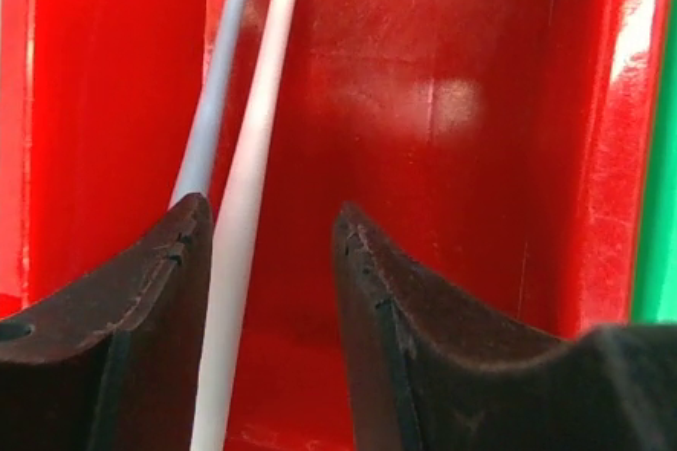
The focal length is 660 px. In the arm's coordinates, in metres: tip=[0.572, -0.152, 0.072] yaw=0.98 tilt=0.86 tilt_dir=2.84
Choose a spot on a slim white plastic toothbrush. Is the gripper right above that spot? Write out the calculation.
Slim white plastic toothbrush: pixel (263, 112)
Spot straight below the gripper: (320, 185)
Error right in the image ≈ -0.005 m
Error up in the image ≈ 0.022 m
Image right, in the arm's axes = (cos(yaw), sin(yaw)) = (cos(0.98), sin(0.98)) = (0.557, 0.830)
Image up, in the arm's axes = (-sin(yaw), cos(yaw)) = (-0.830, 0.557)
Move = error right × image right + error up × image up = -0.005 × (0.557, 0.830) + 0.022 × (-0.830, 0.557) = (-0.021, 0.008) m
Goal = tip + move = (0.572, -0.152) + (-0.021, 0.008) = (0.551, -0.144) m
Distance to move = √((-0.021)² + 0.008²) = 0.022 m
Lined up (within 0.02 m)? 0.022 ≥ 0.02, so no
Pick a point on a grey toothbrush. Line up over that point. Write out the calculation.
Grey toothbrush: pixel (222, 51)
Spot straight below the gripper: (320, 185)
Error right in the image ≈ -0.020 m
Error up in the image ≈ 0.037 m
Image right, in the arm's axes = (cos(yaw), sin(yaw)) = (cos(0.98), sin(0.98)) = (0.557, 0.830)
Image up, in the arm's axes = (-sin(yaw), cos(yaw)) = (-0.830, 0.557)
Move = error right × image right + error up × image up = -0.020 × (0.557, 0.830) + 0.037 × (-0.830, 0.557) = (-0.042, 0.004) m
Goal = tip + move = (0.572, -0.152) + (-0.042, 0.004) = (0.530, -0.148) m
Distance to move = √((-0.042)² + 0.004²) = 0.042 m
Lined up already (within 0.02 m)? 0.042 ≥ 0.02, so no
